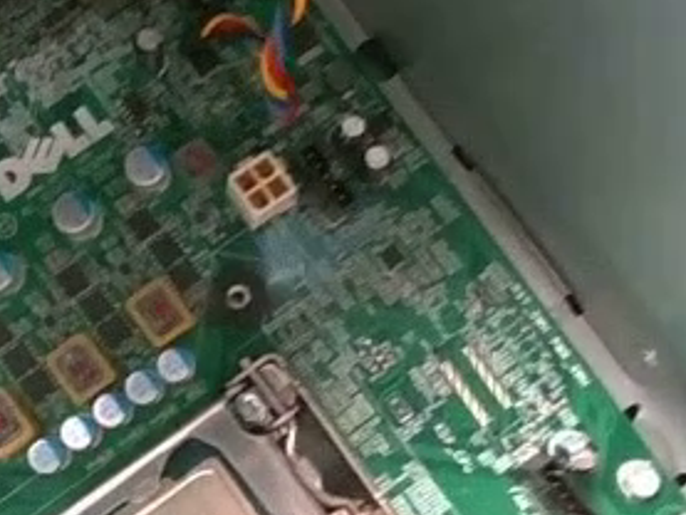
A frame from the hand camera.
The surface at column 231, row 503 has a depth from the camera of 18 centimetres.
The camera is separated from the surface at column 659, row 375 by 20 centimetres.
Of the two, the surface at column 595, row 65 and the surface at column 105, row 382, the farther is the surface at column 105, row 382.
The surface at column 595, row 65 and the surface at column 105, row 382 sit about 10 centimetres from each other.
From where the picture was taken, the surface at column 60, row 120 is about 20 centimetres away.
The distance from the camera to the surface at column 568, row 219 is 19 centimetres.
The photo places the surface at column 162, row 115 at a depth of 20 centimetres.
